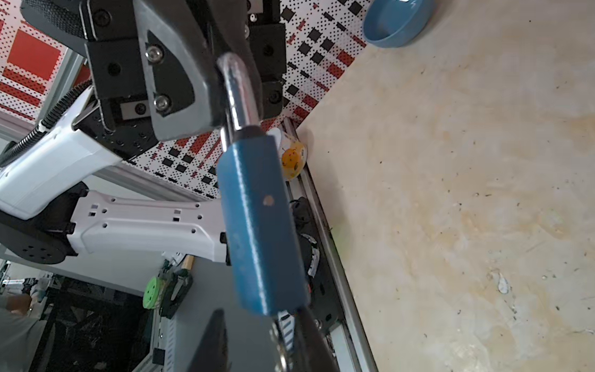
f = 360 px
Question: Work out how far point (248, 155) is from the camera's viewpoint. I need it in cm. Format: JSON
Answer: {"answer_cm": 8.7}

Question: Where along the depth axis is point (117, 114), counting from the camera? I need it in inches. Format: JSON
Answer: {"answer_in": 6.9}

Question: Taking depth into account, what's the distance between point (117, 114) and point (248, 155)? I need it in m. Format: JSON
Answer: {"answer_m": 0.124}

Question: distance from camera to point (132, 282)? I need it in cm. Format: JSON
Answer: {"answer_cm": 104.4}

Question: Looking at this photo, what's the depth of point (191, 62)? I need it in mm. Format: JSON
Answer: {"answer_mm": 113}

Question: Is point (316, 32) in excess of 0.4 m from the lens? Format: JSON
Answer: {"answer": true}

